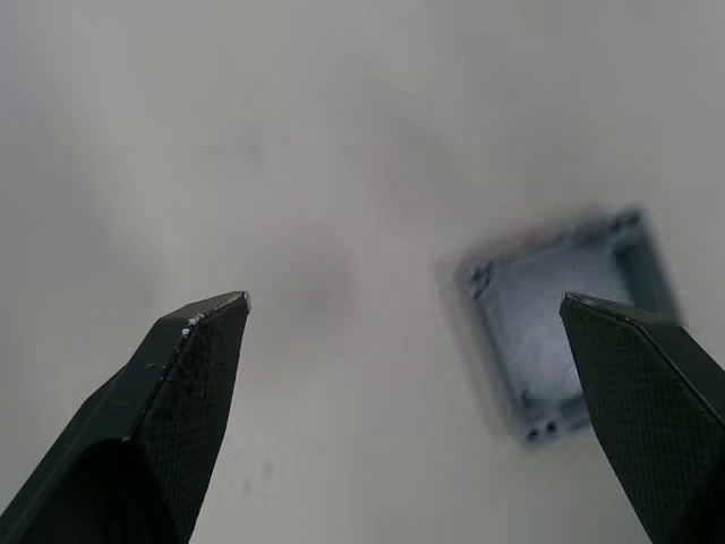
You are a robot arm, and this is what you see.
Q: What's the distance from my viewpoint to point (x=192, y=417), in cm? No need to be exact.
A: 7 centimetres.
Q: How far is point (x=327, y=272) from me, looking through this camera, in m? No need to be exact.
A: 0.17 metres.
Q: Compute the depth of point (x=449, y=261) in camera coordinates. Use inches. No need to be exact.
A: 7 inches.
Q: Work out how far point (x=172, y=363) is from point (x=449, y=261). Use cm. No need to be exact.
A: 13 centimetres.
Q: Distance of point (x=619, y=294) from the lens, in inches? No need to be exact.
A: 7 inches.
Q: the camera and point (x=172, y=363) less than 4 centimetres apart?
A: No.
